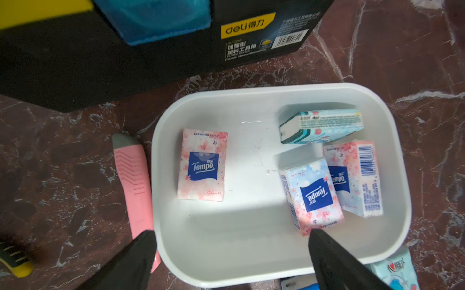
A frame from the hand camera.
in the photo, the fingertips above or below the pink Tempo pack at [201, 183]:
below
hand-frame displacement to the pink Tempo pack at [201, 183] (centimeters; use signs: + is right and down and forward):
(-3.4, 3.0, 8.0)
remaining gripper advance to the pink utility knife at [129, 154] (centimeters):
10.7
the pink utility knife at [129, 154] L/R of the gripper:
left
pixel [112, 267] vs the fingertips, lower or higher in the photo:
lower
